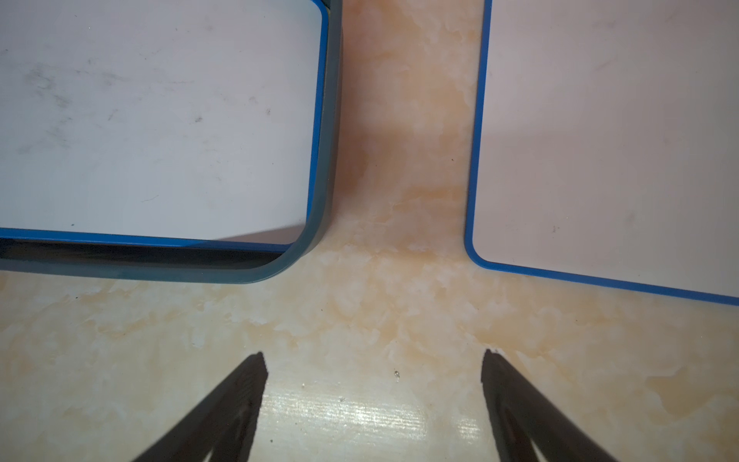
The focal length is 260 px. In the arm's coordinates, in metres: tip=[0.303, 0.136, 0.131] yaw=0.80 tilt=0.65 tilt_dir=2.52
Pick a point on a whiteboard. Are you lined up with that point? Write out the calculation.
Whiteboard: at (604, 172)
Going straight down, the gripper lands at: (385, 320)
Error right in the picture ≈ 0.180 m
Error up in the picture ≈ 0.113 m
Picture right, in the arm's axes = (cos(yaw), sin(yaw)) = (cos(0.80), sin(0.80)) = (0.697, 0.717)
Picture up, in the arm's axes = (-sin(yaw), cos(yaw)) = (-0.717, 0.697)
Move = error right × picture right + error up × picture up = 0.180 × (0.697, 0.717) + 0.113 × (-0.717, 0.697) = (0.044, 0.208) m
Goal = tip + move = (0.303, 0.136) + (0.044, 0.208) = (0.347, 0.344) m
Length of the move = √(0.044² + 0.208²) = 0.213 m
Lined up (within 0.02 m)? 0.213 ≥ 0.02, so no
